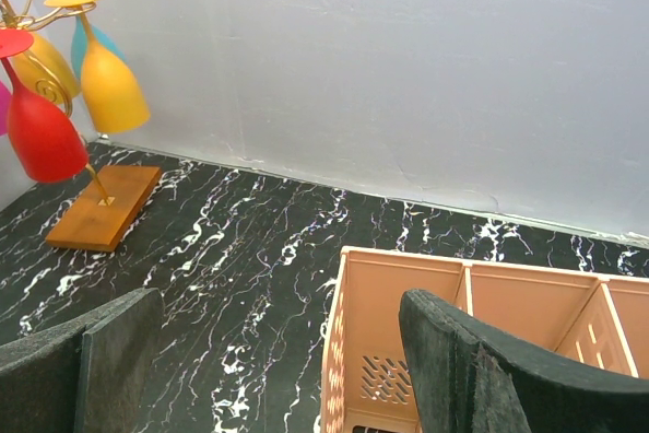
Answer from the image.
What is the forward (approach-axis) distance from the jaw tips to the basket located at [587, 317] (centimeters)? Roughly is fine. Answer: 5 cm
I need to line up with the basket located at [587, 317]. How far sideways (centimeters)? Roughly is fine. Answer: right by 19 cm
